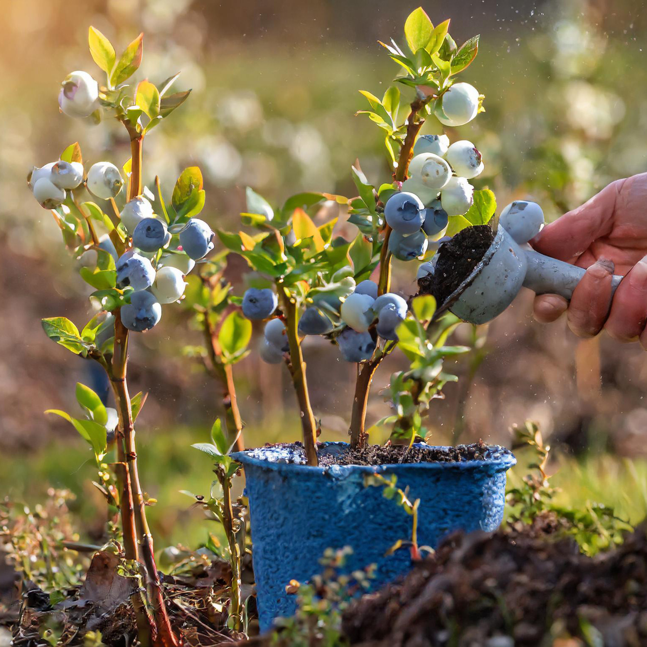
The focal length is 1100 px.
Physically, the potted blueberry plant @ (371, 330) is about 26 cm in length.
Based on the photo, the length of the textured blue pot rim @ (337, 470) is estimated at 12 cm.
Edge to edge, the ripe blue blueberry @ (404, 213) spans 2 cm.
